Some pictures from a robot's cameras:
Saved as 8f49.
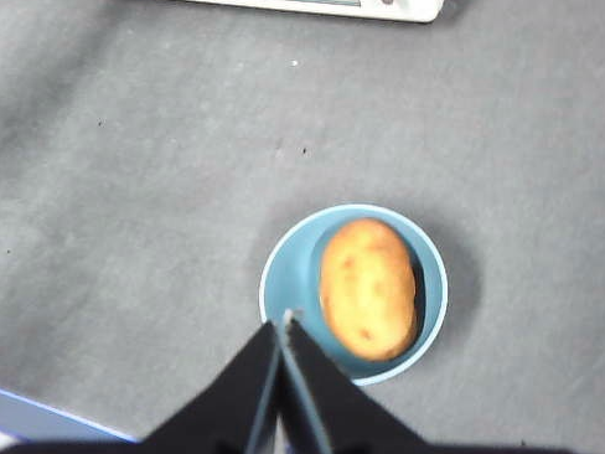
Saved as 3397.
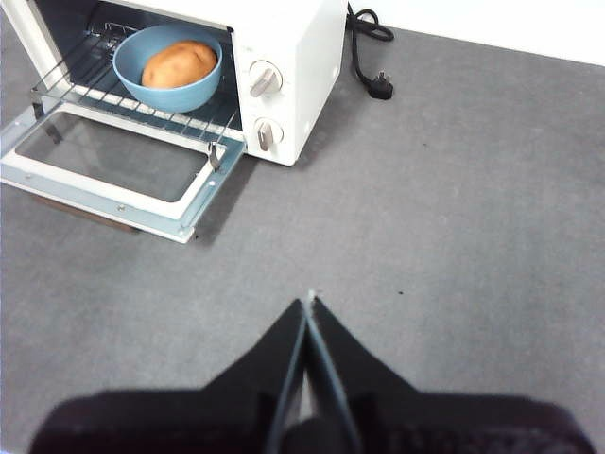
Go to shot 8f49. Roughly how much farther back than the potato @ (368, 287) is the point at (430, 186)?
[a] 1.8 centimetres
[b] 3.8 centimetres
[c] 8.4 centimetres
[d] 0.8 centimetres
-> [c] 8.4 centimetres
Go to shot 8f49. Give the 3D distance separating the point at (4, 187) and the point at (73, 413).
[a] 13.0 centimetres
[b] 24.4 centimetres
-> [b] 24.4 centimetres
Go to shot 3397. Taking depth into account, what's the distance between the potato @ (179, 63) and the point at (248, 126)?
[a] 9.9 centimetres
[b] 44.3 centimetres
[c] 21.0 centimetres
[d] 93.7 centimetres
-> [a] 9.9 centimetres
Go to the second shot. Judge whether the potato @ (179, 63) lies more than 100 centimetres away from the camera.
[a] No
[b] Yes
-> [a] No
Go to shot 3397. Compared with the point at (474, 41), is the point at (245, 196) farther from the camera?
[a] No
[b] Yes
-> [a] No
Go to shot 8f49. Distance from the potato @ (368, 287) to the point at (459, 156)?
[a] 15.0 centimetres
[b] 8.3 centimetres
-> [a] 15.0 centimetres
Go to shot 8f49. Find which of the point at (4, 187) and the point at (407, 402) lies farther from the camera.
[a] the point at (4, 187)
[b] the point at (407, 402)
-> [a] the point at (4, 187)
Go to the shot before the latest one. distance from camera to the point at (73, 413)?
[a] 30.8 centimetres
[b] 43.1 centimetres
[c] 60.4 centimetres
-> [b] 43.1 centimetres
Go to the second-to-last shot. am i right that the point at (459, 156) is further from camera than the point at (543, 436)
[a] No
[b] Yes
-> [b] Yes
